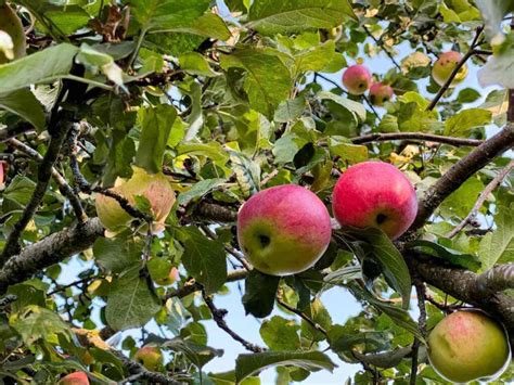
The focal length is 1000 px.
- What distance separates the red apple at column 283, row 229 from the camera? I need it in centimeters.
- about 74 centimetres
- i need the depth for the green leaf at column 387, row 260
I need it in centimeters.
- about 74 centimetres
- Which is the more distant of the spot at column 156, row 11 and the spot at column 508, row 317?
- the spot at column 508, row 317
